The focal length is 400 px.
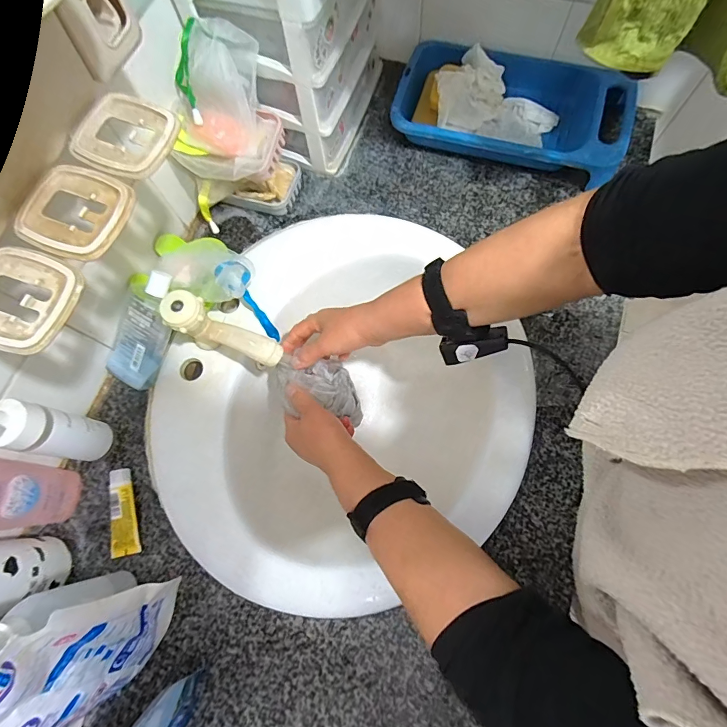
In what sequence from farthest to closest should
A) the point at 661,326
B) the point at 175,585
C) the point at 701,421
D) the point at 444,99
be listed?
the point at 444,99 > the point at 175,585 > the point at 661,326 > the point at 701,421

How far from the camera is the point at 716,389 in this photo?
19.2 cm

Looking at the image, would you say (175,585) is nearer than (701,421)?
No

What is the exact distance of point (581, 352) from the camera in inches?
19.59

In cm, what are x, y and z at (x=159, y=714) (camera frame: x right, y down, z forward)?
(-16.6, 28.6, 32.6)

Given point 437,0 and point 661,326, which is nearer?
point 661,326

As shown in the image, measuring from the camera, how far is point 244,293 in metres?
0.512

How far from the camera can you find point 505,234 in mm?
333

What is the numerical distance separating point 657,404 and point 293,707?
433 millimetres

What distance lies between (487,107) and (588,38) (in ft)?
0.893

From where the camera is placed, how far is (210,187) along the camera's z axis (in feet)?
1.811

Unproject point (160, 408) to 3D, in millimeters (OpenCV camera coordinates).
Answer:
(-250, 56, 493)

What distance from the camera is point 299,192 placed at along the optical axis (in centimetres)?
60.0

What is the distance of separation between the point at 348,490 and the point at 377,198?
423 mm

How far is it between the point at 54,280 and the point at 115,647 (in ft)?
1.063

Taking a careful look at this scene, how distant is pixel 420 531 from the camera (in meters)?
0.330

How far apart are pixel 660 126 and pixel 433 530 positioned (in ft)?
2.296

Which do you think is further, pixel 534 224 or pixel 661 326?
pixel 534 224

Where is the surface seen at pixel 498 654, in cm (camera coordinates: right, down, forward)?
(8.7, 18.8, 25.9)

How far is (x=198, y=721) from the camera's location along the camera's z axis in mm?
397

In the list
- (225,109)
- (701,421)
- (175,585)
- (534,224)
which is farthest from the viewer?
(225,109)

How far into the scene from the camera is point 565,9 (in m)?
0.539

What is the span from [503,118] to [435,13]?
184mm
